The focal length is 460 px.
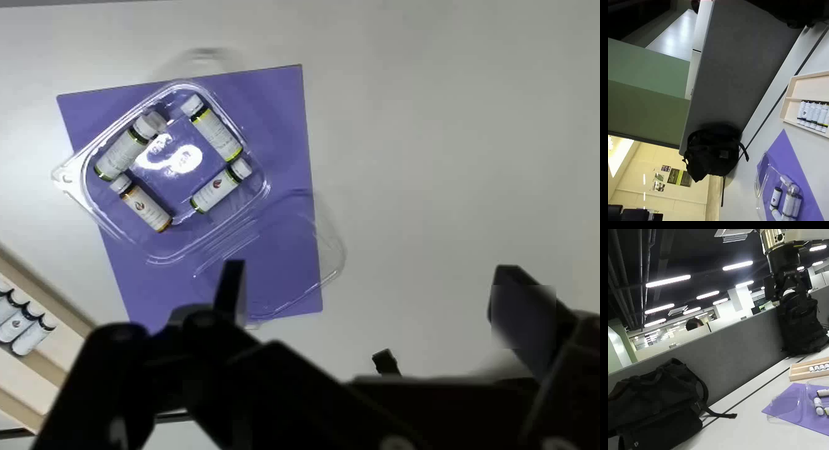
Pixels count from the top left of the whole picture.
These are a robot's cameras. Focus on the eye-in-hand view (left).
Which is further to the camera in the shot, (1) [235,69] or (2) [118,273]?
(2) [118,273]

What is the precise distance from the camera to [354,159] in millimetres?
546

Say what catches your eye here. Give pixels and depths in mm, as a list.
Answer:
- purple mat (283, 118): 513 mm

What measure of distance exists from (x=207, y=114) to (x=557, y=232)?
0.487m

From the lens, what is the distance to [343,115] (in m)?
0.521

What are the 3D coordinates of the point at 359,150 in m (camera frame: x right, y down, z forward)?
(0.070, -0.088, 0.542)

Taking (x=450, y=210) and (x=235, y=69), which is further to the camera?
(x=450, y=210)

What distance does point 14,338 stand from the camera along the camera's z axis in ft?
1.876

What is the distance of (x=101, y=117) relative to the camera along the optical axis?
48.6 cm

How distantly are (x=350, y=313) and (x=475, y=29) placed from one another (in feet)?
1.264

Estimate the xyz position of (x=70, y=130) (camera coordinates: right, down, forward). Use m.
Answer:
(-0.248, -0.102, 0.488)

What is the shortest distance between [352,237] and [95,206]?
12.42 inches

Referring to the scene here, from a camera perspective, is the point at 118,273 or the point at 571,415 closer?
the point at 571,415

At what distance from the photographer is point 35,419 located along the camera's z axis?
63.3 cm

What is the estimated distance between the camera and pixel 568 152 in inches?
22.90

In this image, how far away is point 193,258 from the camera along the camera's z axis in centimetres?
57.2

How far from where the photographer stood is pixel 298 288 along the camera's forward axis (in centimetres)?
61.5

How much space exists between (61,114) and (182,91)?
13.1cm
